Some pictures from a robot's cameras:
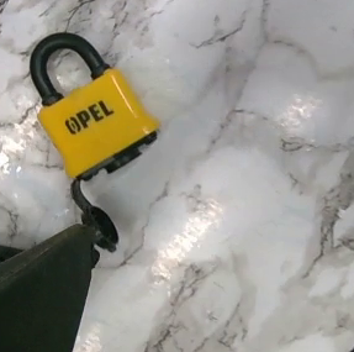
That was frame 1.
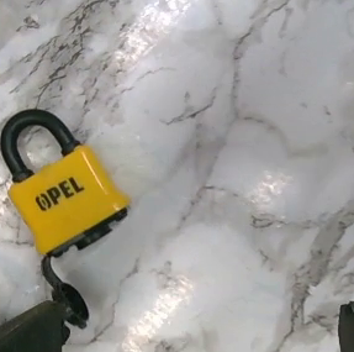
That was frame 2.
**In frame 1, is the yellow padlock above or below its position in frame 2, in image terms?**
above

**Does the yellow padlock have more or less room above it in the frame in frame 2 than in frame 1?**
more

